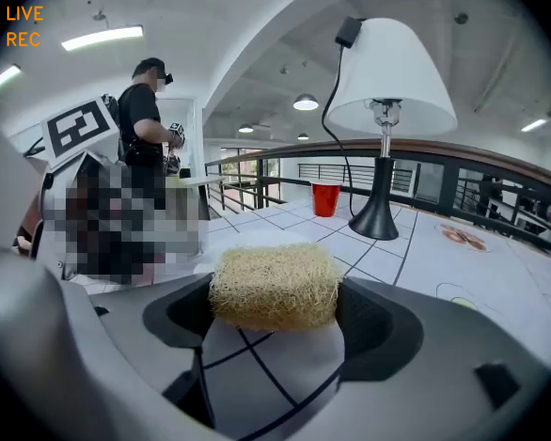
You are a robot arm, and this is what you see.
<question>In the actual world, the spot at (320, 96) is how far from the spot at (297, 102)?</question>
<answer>2.37m</answer>
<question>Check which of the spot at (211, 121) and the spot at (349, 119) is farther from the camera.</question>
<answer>The spot at (211, 121)</answer>
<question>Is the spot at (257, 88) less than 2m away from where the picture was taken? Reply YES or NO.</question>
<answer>NO</answer>
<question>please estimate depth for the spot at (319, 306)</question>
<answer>0.07m</answer>
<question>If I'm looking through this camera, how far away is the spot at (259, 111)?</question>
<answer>4.43m</answer>
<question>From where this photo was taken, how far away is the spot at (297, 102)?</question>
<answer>2.25m</answer>
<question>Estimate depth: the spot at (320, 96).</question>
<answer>3.53m</answer>
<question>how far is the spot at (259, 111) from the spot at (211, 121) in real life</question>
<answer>1.80m</answer>
